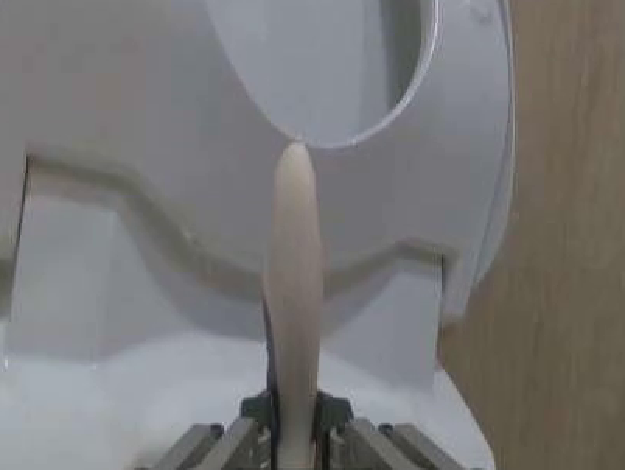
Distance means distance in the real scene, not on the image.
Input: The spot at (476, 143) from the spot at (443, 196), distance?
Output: Around 1.6 inches.
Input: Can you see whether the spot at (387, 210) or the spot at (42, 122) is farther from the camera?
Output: The spot at (387, 210).
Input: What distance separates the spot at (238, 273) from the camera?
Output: Around 13.8 inches.
